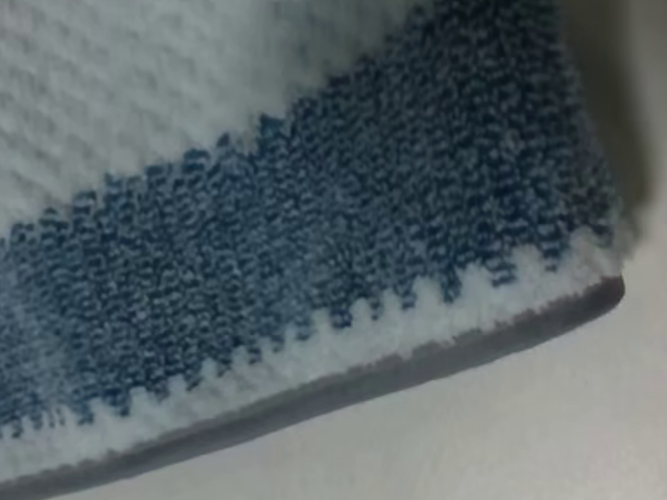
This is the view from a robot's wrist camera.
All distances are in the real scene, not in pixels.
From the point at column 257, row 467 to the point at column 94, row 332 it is 0.05 m.
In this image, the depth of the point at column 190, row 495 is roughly 0.24 m.
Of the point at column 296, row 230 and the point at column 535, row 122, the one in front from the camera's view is the point at column 535, row 122.
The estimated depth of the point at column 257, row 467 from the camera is 0.23 m.
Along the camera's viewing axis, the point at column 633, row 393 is 0.21 m out.
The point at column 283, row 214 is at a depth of 0.21 m.
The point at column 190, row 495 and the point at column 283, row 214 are 0.07 m apart.
